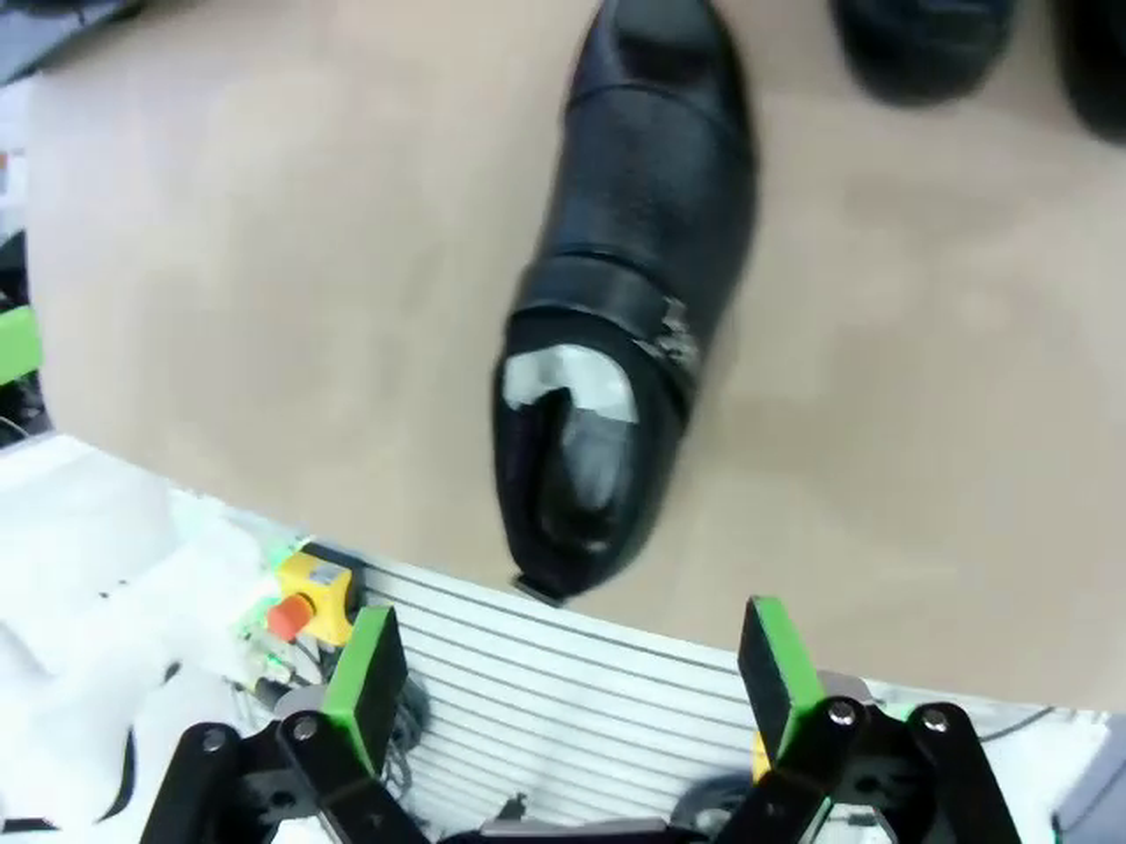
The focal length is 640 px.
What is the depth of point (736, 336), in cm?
28.5
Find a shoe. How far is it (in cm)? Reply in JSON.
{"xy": [618, 299], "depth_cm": 21.2}
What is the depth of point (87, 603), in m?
0.512
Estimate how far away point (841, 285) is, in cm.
26.0
